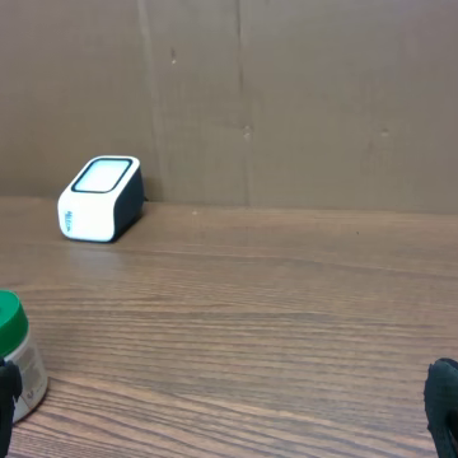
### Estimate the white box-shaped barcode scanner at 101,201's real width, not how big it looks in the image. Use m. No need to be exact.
0.12 metres

